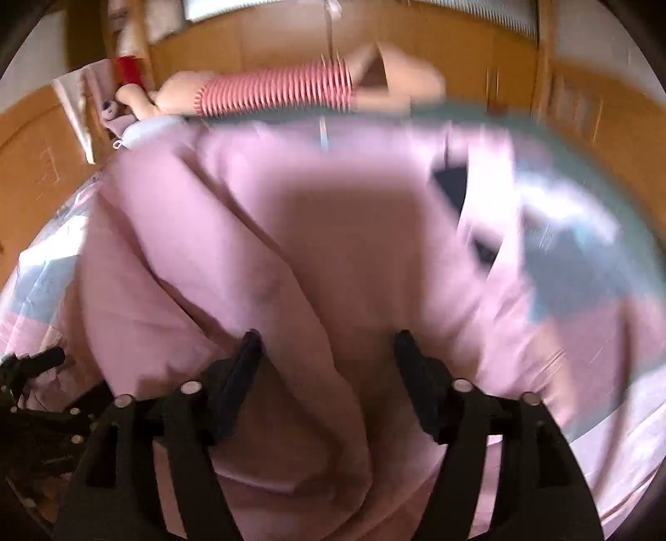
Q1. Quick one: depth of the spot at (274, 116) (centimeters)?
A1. It's 65.5 cm away.

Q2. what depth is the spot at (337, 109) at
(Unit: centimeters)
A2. Looks like 66.0 cm.

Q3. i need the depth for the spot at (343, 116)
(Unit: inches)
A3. Roughly 24.2 in.

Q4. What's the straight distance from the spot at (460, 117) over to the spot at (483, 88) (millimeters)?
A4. About 434 mm apart.

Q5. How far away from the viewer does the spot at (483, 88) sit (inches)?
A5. Close to 30.9 in.

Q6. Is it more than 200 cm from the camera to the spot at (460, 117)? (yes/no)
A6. No.

